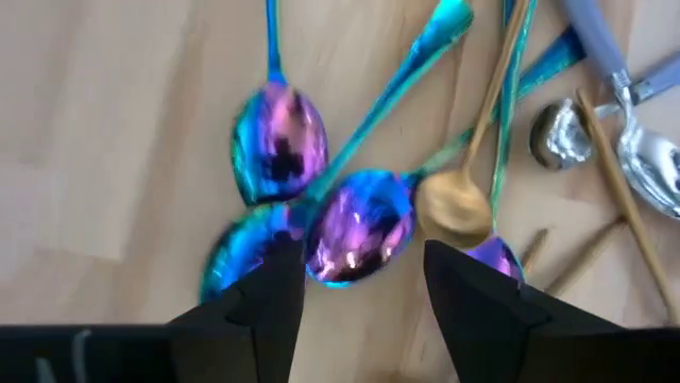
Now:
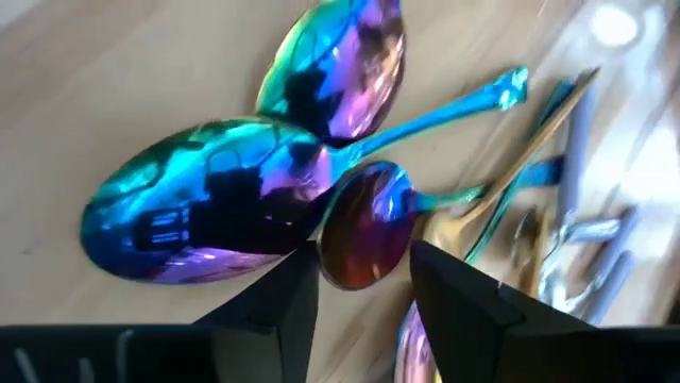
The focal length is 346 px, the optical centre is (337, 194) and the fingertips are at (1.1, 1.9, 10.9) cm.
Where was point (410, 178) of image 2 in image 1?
[387, 169]
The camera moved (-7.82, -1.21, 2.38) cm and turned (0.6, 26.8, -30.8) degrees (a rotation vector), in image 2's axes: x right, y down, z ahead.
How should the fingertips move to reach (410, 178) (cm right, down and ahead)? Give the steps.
In image 1: (387, 169)
Lens distortion: small
Without the rotation = (387, 169) rotated by (-0.6, -26.8, 30.8) degrees = (234, 158)
Parallax in x = 234 - 410 = -176 px
Pixels from centre = 234 - 337 = -103 px
Depth = (focal length * move right - pixels from centre * move ahead) / parallax = (346 * (-7.82) - (-103) * 2.38) / (-176) = (-2705.72 - (-245.14)) / (-176) = -2460.58 / (-176) = 14.0 cm
Right of the camera = (x - centre x) * depth / focal length = (410 - 337) * 14.0 / 346 = 3.0 cm
Down from the camera = (y - centre y) * depth / focal length = (178 - 194) * 14.0 / 346 = -0.6 cm
From the fingertips = (right, down, depth) - fingertips = (3.0, -0.6, 14.0) - (1.1, 1.9, 10.9) = (1.9, -2.5, 3.1) cm
Between the fingers? no
